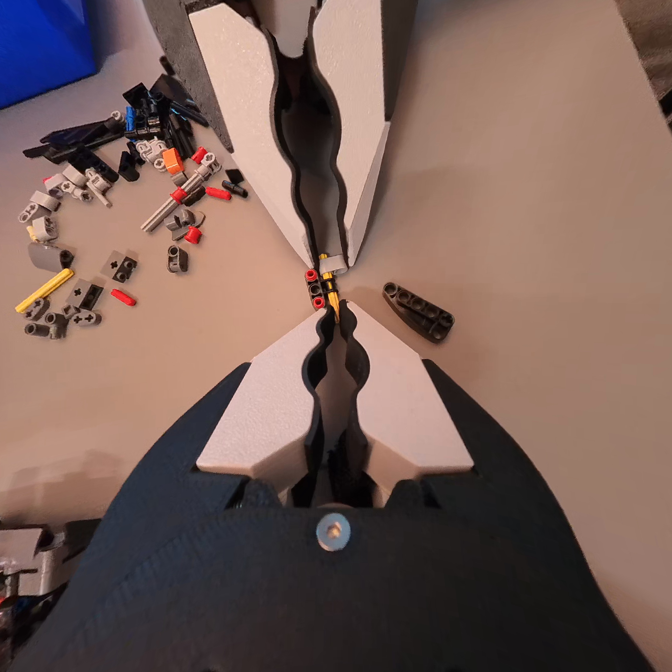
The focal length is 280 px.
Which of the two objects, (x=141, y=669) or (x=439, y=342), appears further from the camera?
(x=439, y=342)

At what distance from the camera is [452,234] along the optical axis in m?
0.155

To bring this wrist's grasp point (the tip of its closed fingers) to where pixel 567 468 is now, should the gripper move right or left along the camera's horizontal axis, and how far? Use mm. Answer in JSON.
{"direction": "right", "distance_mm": 106}

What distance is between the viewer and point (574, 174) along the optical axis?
153mm

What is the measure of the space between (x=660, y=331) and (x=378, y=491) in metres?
0.155

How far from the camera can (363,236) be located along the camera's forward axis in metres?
0.147

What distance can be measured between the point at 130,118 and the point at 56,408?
0.190 metres

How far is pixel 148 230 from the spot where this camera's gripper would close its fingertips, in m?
0.128

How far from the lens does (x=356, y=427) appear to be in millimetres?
72

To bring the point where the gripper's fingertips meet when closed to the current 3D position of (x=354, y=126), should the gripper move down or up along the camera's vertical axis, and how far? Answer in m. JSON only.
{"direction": "up", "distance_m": 0.069}

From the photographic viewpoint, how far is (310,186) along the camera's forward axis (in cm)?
17.0

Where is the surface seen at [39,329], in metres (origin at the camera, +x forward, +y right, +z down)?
(0.167, -0.175, -0.004)

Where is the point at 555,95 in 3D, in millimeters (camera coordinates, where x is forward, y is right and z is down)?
(162, 126, -138)

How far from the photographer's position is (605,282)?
0.142 m

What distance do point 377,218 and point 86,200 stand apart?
18.8 centimetres

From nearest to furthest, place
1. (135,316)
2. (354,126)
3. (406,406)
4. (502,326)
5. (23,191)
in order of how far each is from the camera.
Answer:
(406,406) → (354,126) → (502,326) → (135,316) → (23,191)

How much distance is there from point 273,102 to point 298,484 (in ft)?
0.548

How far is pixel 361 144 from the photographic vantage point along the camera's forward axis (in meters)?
0.117

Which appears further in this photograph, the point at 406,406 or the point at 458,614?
the point at 406,406

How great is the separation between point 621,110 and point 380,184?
137 mm

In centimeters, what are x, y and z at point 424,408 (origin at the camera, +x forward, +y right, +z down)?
(7.7, 2.4, 2.0)

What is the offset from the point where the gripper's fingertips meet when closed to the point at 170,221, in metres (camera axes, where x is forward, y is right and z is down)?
(0.017, -0.099, -0.053)

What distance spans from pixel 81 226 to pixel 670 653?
1.202 feet

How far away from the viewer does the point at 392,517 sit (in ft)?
0.167

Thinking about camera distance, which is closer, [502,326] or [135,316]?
[502,326]

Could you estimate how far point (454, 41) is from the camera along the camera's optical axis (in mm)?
176

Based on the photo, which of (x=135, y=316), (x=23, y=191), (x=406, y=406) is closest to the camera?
(x=406, y=406)
